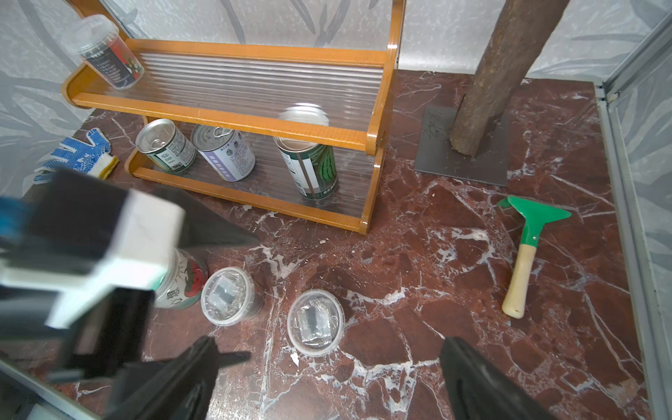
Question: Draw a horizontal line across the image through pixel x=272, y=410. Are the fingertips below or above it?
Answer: above

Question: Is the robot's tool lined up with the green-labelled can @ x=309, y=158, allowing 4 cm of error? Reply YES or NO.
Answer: YES

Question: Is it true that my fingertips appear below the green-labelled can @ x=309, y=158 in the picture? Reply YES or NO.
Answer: YES

